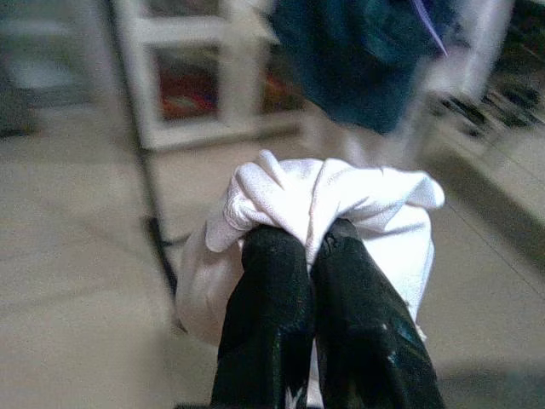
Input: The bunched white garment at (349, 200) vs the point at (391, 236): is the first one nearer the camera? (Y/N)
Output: Y
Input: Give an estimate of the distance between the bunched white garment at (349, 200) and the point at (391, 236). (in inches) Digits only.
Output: 1.3
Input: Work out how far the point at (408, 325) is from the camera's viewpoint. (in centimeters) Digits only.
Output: 6.2
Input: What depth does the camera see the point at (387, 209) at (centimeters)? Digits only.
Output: 10.5
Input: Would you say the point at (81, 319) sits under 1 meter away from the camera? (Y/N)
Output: Y
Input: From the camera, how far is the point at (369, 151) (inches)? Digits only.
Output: 36.1
